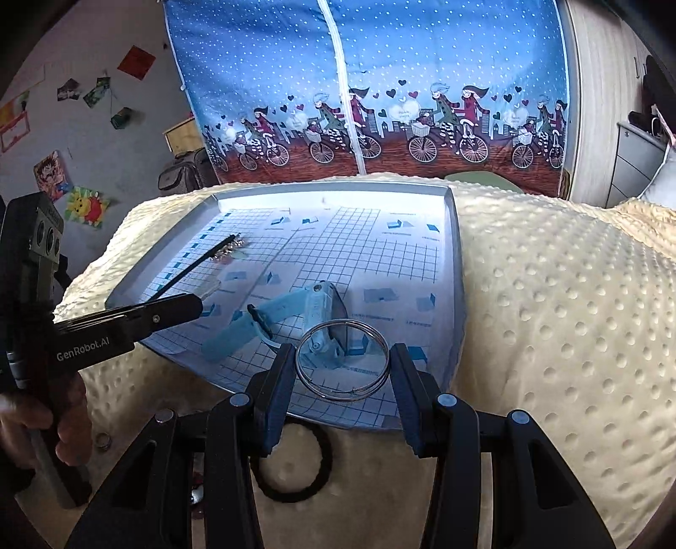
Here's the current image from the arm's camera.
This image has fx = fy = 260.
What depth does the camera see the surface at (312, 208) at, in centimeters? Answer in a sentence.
In camera coordinates, the surface at (312, 208) has a depth of 32.2 cm.
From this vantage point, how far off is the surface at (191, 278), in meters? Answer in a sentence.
The camera is separated from the surface at (191, 278) by 0.264 m.
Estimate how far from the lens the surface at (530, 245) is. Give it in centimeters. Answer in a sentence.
The surface at (530, 245) has a depth from the camera of 19.2 cm.
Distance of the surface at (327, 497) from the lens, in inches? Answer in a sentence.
Seen from the camera, the surface at (327, 497) lies at a depth of 4.1 in.
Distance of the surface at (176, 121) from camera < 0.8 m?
no
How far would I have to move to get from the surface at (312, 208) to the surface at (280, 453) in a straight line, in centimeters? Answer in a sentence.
As the crow flies, the surface at (312, 208) to the surface at (280, 453) is 27.7 cm.
